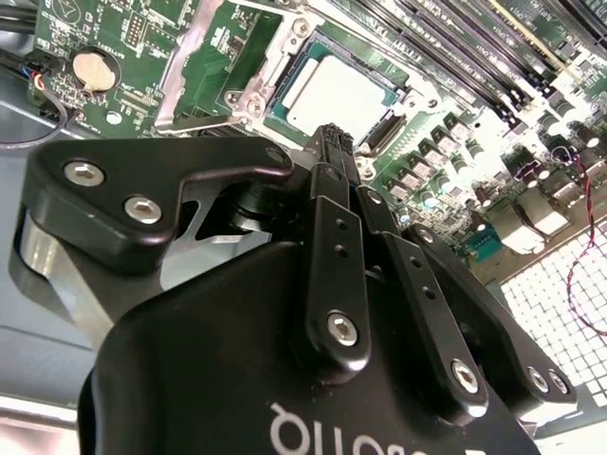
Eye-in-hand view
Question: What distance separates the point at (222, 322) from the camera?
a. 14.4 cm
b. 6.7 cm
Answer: b. 6.7 cm

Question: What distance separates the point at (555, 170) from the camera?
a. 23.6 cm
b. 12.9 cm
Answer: a. 23.6 cm

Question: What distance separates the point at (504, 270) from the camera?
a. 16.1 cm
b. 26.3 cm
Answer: b. 26.3 cm

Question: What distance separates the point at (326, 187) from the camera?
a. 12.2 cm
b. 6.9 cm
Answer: a. 12.2 cm

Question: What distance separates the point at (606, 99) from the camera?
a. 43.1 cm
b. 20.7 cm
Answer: b. 20.7 cm

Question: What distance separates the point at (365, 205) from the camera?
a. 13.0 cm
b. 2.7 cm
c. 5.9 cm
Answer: a. 13.0 cm

